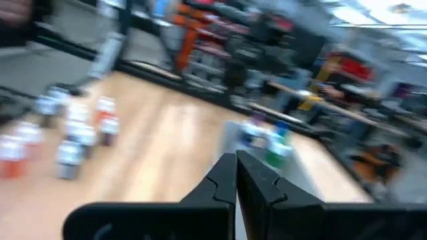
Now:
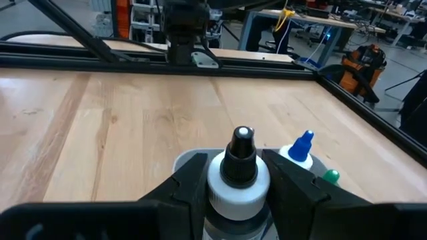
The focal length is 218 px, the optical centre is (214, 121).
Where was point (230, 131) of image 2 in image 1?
hidden
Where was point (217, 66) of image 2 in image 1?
[250, 109]
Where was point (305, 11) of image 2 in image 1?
[332, 101]
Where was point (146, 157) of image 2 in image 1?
[200, 134]
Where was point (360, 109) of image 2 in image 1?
[343, 162]
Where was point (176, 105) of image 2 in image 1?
[219, 120]
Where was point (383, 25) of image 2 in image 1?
[411, 134]
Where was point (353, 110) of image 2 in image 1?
[338, 162]
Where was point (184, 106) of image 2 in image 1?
[224, 122]
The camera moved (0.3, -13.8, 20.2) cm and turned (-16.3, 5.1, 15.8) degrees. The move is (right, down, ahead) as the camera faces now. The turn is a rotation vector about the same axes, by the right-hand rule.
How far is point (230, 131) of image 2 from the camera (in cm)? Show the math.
In image 1: hidden, so can't triangulate
Depth by eye ≈ 34.4 cm
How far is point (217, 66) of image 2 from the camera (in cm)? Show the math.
In image 1: (250, 109)
Lens distortion: small
With the camera's turn undone = (250, 109) rotated by (16.3, -5.1, -15.8) degrees = (218, 38)
Parallax in y = 38 - 66 = -28 px
Pixels from centre = 38 - 121 = -83 px
Depth = (focal length * move down - pixels from centre * move ahead) / parallax = (218 * (-13.8) - (-83) * 20.2) / (-28) = (-3008.4 - (-1676.6)) / (-28) = -1331.8 / (-28) = 47.6 cm
